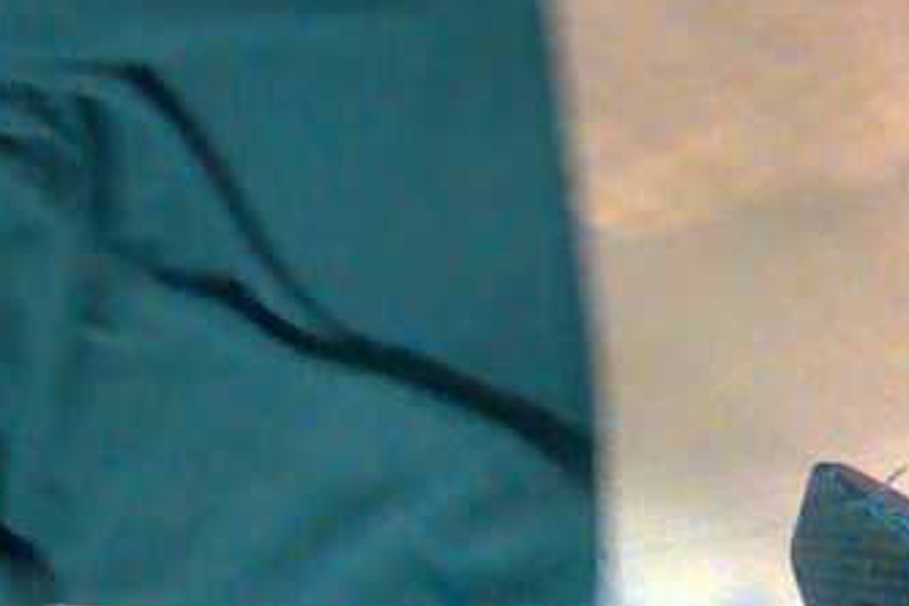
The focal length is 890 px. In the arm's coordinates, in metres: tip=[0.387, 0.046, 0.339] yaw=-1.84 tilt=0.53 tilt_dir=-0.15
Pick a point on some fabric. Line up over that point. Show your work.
Fabric: pixel (126, 195)
Spot straight below the gripper: (406, 354)
Gap right in the picture ≈ -0.146 m
Gap up in the picture ≈ 0.081 m
Picture right, in the arm's axes = (cos(yaw), sin(yaw)) = (cos(-1.84), sin(-1.84)) = (-0.266, -0.964)
Picture up, in the arm's axes = (-sin(yaw), cos(yaw)) = (0.964, -0.266)
Move = gap right × picture right + gap up × picture up = -0.146 × (-0.266, -0.964) + 0.081 × (0.964, -0.266) = (0.117, 0.119) m
Target = tip + move = (0.387, 0.046) + (0.117, 0.119) = (0.504, 0.165) m
Length of the move = √(0.117² + 0.119²) = 0.167 m
Lined up before moving (within 0.02 m)? 0.167 ≥ 0.02, so no
